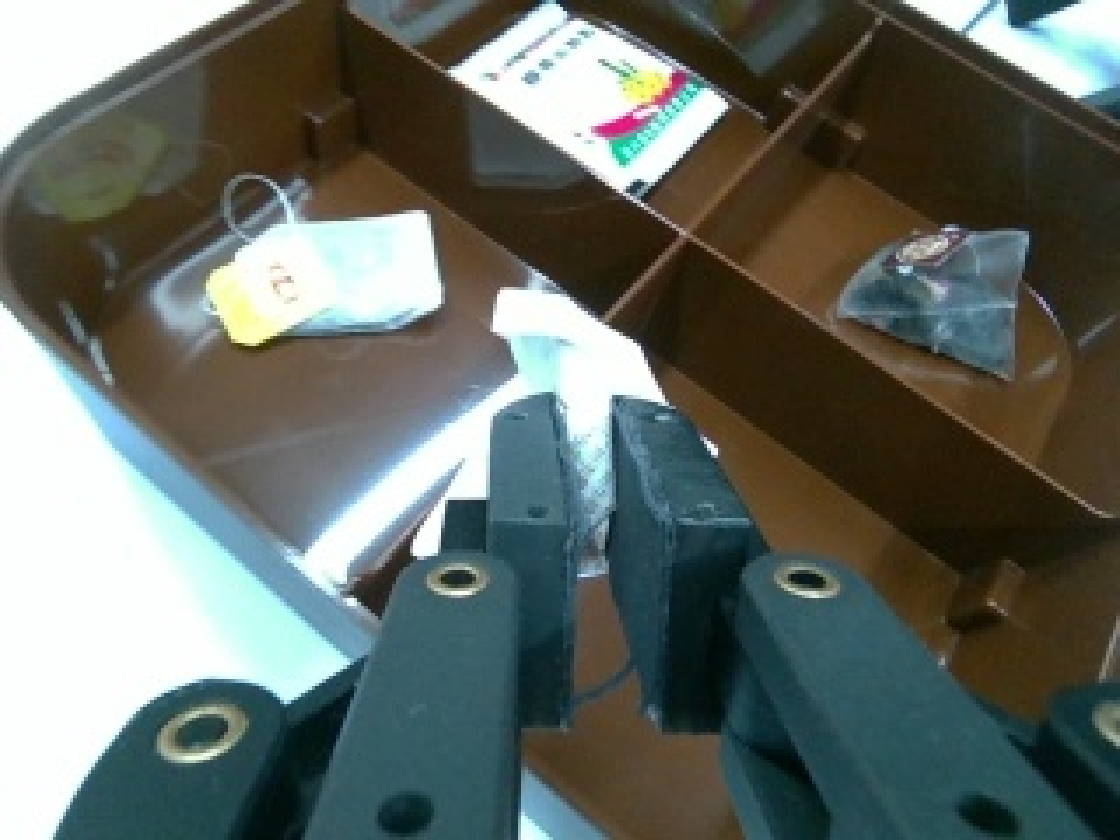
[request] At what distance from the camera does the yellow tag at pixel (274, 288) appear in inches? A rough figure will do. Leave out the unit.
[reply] 9
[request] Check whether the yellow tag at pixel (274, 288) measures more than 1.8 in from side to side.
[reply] No
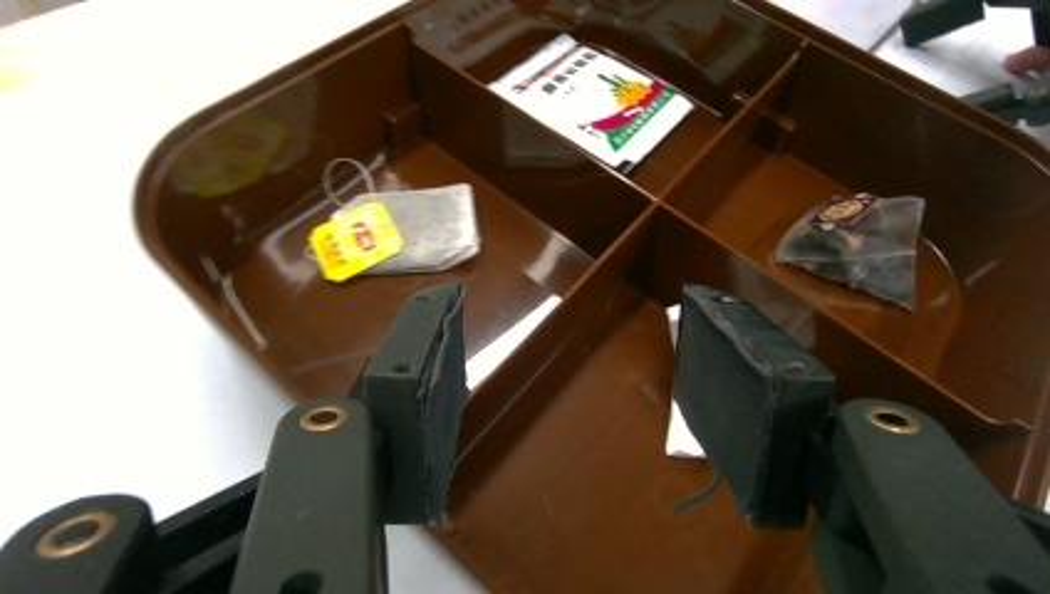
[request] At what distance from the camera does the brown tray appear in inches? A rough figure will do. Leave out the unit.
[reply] 10
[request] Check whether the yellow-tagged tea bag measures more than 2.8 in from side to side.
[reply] No
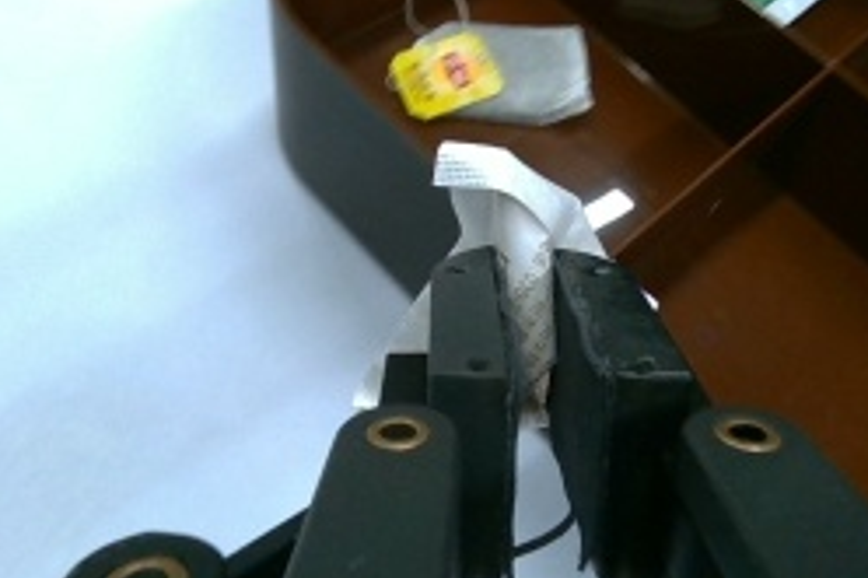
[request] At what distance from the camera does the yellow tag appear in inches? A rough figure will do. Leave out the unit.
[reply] 10
